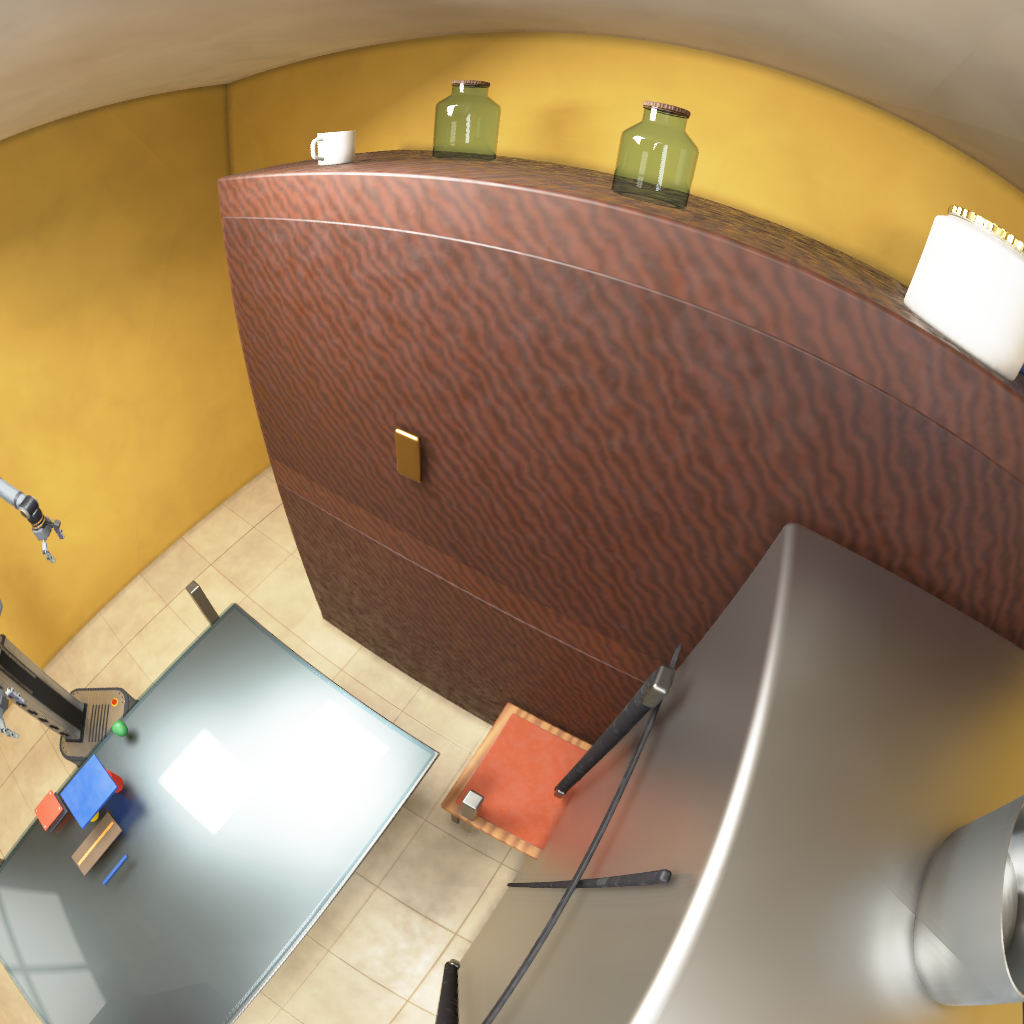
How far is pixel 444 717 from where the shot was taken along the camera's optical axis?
87.02 inches

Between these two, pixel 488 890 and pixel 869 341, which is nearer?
pixel 869 341

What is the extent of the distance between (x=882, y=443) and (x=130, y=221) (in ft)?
9.83

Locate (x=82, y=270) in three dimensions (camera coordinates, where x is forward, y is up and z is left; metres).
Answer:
(1.432, 1.168, 2.077)

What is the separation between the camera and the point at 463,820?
1.50 metres

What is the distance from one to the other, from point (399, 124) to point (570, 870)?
7.956ft

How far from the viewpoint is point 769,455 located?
0.74 metres

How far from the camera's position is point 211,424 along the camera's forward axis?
2667mm

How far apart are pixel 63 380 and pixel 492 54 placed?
2419 mm

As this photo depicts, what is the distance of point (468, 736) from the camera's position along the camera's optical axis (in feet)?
7.07

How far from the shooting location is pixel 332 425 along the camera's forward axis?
4.369ft

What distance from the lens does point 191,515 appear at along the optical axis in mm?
2786

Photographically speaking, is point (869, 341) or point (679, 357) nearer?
point (869, 341)

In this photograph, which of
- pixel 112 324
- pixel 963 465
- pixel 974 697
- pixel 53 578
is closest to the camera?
pixel 974 697

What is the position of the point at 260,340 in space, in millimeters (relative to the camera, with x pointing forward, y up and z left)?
(1266, 527, 773)

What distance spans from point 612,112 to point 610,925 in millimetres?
1879

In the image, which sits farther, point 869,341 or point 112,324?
point 112,324

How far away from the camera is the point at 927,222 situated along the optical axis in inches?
31.89

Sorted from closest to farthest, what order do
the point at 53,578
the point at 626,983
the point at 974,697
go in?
the point at 626,983, the point at 974,697, the point at 53,578

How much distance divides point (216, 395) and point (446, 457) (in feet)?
7.68

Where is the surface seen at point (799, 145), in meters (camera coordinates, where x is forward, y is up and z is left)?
(0.894, 1.034, -0.811)

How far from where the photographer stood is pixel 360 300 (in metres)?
0.99

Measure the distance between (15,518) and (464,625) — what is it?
247.0 cm
